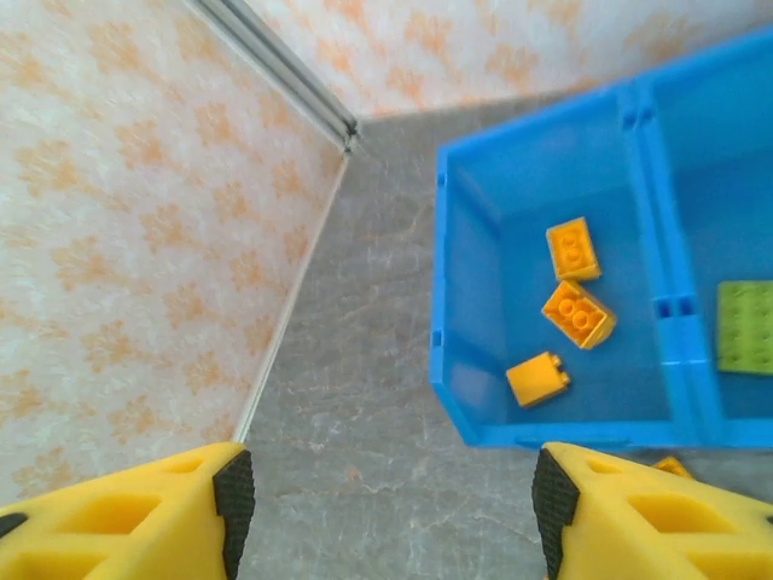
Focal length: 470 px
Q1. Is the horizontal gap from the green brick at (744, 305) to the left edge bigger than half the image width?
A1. yes

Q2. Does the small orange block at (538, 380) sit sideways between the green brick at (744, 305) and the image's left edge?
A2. yes

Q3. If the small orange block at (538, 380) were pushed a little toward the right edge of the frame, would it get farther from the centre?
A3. yes

